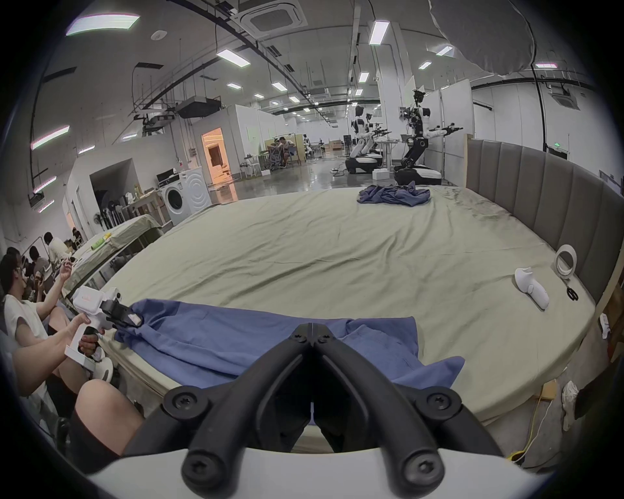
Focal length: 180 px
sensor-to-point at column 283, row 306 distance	13.7 inches.
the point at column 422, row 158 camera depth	136.6 inches.
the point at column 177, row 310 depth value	13.6 inches.
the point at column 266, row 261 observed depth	19.3 inches.
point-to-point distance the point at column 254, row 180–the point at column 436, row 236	234.1 inches.
